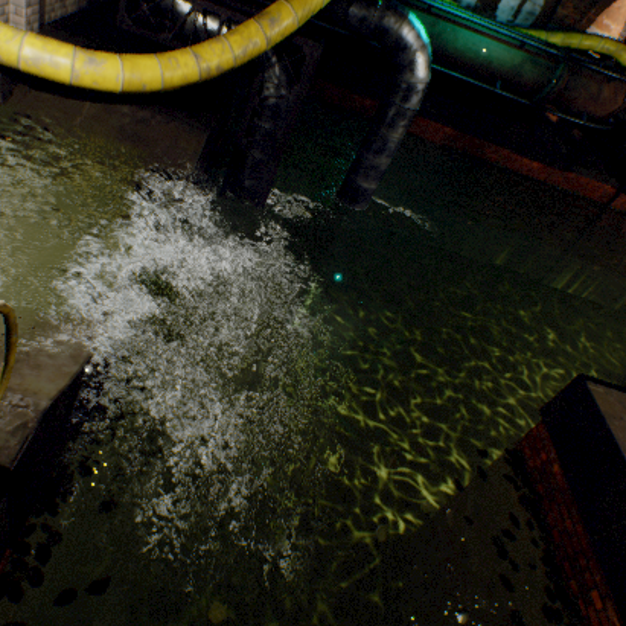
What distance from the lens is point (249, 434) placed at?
944 cm

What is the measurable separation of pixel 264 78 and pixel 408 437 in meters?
8.00

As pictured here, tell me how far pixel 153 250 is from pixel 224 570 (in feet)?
16.6

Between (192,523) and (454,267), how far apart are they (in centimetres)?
1143

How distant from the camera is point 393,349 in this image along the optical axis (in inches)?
525

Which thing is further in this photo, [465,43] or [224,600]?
[465,43]

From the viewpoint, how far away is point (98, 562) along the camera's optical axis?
21.6 feet

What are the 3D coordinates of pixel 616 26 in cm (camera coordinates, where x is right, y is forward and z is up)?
(1648, 2730, 1582)

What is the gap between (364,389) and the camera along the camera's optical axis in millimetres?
11898

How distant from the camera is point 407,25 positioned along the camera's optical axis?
7.03 meters

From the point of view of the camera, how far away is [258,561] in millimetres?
7937

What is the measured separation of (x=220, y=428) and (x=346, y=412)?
306cm

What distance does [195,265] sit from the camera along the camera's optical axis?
1130cm

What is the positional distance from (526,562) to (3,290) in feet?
18.8

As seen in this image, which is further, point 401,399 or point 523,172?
point 523,172

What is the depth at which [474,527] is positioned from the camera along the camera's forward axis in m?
6.57

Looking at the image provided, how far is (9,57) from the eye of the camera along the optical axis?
447 centimetres

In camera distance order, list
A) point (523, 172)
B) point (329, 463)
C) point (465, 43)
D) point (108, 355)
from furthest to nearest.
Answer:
point (523, 172) → point (465, 43) → point (329, 463) → point (108, 355)

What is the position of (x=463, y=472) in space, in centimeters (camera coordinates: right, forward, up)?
(305, 1089, -326)

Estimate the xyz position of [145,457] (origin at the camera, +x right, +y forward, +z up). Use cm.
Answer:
(-274, 787, -231)

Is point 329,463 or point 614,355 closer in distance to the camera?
point 329,463

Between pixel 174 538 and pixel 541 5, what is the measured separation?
15579mm

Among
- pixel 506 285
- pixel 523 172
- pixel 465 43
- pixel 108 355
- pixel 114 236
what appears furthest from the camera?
pixel 506 285
